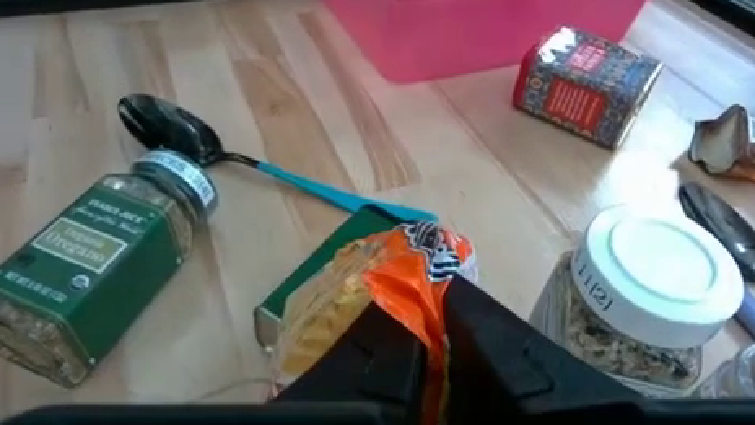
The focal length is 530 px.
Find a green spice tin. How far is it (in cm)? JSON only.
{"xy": [52, 308], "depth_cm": 19.5}
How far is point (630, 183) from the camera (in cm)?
34.1
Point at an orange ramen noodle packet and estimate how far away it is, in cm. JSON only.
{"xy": [750, 147], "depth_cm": 33.6}
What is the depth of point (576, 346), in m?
0.160
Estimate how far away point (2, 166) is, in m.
0.304
